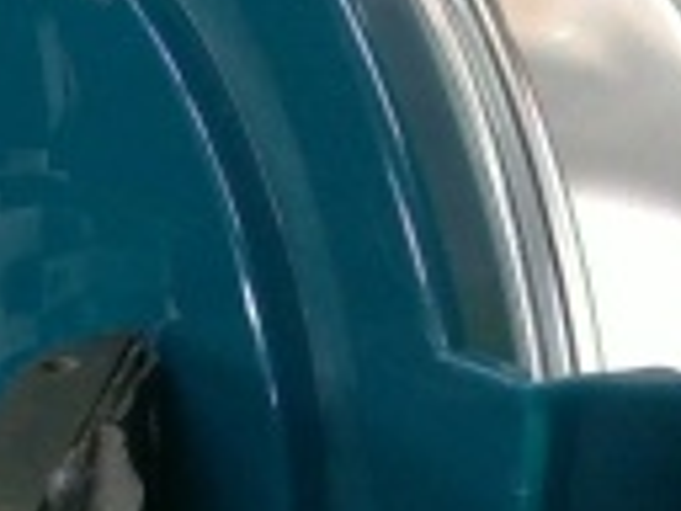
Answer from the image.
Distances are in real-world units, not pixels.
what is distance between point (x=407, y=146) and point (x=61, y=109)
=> 5.0 cm.
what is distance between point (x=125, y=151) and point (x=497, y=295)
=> 4.0 cm.
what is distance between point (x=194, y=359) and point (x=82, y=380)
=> 1.0 cm.
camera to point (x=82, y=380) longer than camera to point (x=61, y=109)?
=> No.
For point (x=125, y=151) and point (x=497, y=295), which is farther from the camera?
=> Point (x=125, y=151).
